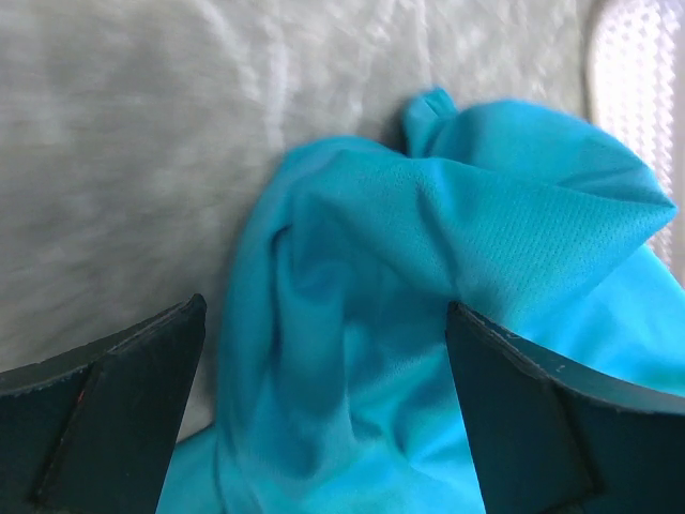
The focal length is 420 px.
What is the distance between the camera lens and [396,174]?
140 mm

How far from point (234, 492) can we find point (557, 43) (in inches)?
15.33

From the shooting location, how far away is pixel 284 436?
0.154 metres

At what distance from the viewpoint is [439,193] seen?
5.29 inches

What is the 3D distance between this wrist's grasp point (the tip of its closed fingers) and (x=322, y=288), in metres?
0.007

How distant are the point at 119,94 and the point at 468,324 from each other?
0.424 feet

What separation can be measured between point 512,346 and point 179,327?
94mm

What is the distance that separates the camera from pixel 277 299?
153 mm

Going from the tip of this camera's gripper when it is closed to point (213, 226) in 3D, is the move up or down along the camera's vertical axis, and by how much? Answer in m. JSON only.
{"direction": "up", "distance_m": 0.030}

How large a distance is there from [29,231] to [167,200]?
0.041 meters

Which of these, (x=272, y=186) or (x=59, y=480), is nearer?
(x=59, y=480)

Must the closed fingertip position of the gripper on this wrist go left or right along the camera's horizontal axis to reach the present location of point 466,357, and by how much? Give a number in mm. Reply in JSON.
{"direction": "right", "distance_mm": 43}

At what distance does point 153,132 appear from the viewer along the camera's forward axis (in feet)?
0.457

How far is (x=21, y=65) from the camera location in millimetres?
114

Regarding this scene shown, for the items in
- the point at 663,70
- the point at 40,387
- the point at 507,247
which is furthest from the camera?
the point at 663,70

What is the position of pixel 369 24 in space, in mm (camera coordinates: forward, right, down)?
(198, 14, -112)

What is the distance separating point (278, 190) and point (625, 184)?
0.120 metres

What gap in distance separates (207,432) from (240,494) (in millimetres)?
28

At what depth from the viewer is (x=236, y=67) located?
0.510 ft

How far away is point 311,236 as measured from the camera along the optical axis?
14.9cm

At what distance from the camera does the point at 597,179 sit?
0.464 ft

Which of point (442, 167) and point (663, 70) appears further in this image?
point (663, 70)

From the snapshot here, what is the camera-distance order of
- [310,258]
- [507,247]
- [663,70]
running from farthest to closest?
[663,70] > [310,258] > [507,247]

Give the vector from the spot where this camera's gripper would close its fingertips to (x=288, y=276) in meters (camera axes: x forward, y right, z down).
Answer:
(0.002, -0.013, -0.012)

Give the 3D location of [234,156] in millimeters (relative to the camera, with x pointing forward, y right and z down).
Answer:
(160, -41, -39)

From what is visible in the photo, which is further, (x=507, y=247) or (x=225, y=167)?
(x=225, y=167)

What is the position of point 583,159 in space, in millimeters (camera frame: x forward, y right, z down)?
(147, 86, -36)
